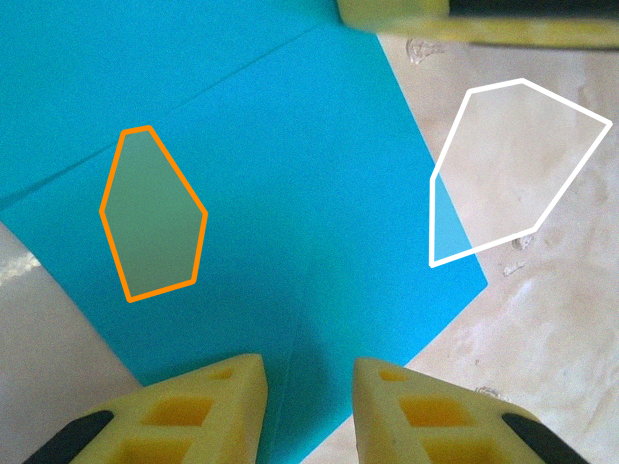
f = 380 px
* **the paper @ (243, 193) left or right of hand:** Left
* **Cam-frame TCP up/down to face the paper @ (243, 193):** Up
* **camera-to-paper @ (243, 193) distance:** 0.09 meters
